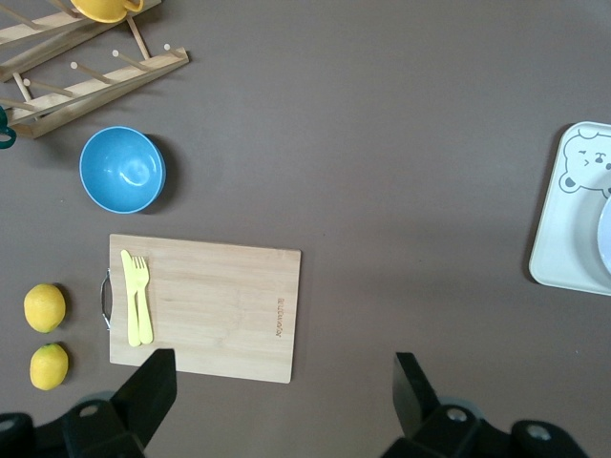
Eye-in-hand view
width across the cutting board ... 32.4 cm.
